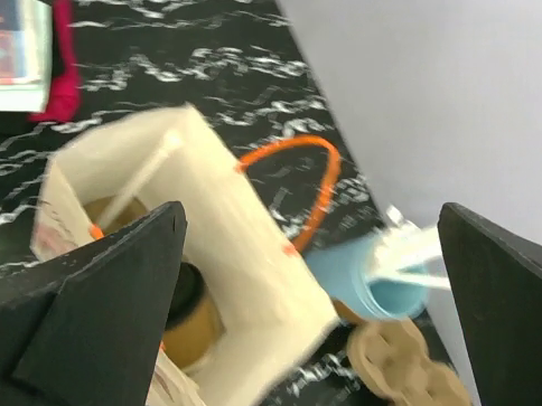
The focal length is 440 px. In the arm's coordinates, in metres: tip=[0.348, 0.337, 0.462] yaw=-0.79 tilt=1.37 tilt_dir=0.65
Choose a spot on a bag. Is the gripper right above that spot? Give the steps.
Bag: pixel (239, 236)
Spot straight below the gripper: (105, 320)
Offset right in the image ≈ 0.070 m
Offset up in the image ≈ 0.058 m
Image right, in the arm's axes = (cos(yaw), sin(yaw)) = (cos(-0.79), sin(-0.79)) = (0.704, -0.710)
Image up, in the arm's axes = (-sin(yaw), cos(yaw)) = (0.710, 0.704)
Move = offset right × image right + offset up × image up = 0.070 × (0.704, -0.710) + 0.058 × (0.710, 0.704) = (0.090, -0.009) m
Goal = tip + move = (0.348, 0.337) + (0.090, -0.009) = (0.438, 0.328) m
Distance to move = √(0.090² + (-0.009)²) = 0.090 m
Lined up (within 0.02 m)? 0.090 ≥ 0.02, so no
